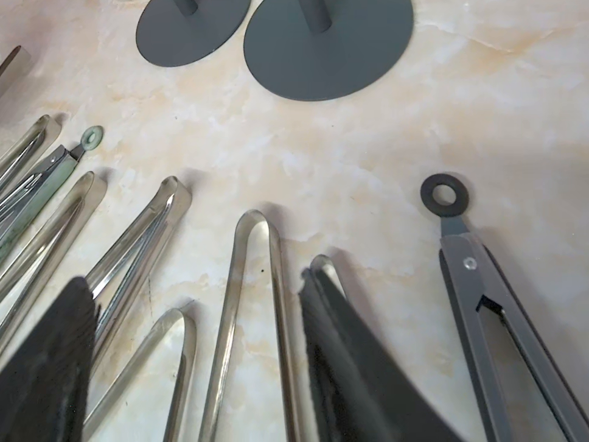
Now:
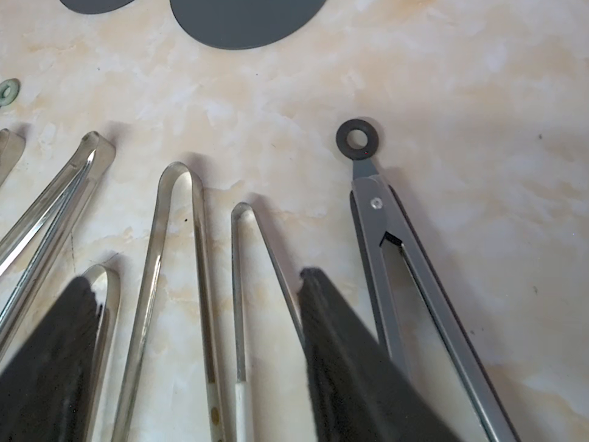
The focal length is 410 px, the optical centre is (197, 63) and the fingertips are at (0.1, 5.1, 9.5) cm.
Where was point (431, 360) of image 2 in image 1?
out of view
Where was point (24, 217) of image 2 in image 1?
[105, 257]
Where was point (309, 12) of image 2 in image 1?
[385, 64]
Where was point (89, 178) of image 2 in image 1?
[167, 222]
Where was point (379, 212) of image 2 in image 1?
[474, 273]
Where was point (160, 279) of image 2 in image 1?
[237, 330]
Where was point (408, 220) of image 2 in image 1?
[508, 285]
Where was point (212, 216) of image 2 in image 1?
[290, 268]
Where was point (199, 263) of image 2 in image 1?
[278, 317]
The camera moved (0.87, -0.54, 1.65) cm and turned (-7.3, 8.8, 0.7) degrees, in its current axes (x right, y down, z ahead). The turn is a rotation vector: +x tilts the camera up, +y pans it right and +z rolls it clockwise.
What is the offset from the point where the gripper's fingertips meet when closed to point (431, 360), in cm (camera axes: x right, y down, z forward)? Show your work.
Same point in image 1: out of view, so can't triangulate
Estimated depth: about 18.9 cm
Right of the camera: about 10.8 cm
Down from the camera: about 12.8 cm
Offset = (right, down, depth) - fingertips = (10.8, 12.8, 18.9) - (0.1, 5.1, 9.5) = (10.7, 7.7, 9.4) cm
Between the fingers? no
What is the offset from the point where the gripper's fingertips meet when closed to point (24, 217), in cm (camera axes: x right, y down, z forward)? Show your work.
Same point in image 1: (105, 257)
Lens distortion: small
Corrected for the turn = (105, 257) rotated by (7.3, -8.8, -0.7) degrees = (45, 205)
Parallax in x = 45 - 24 = 21 px
Pixels from centre = 45 - 197 = -152 px
Depth = (focal length * move right - pixels from centre * move ahead) / parallax = (410 * 0.87 - (-152) * 1.65) / 21 = (356.7 - (-250.8)) / 21 = 607.5 / 21 = 28.9 cm
Right of the camera: about -12.2 cm
Down from the camera: about 10.2 cm
Offset = (right, down, depth) - fingertips = (-12.2, 10.2, 28.9) - (0.1, 5.1, 9.5) = (-12.3, 5.1, 19.4) cm
Between the fingers? no
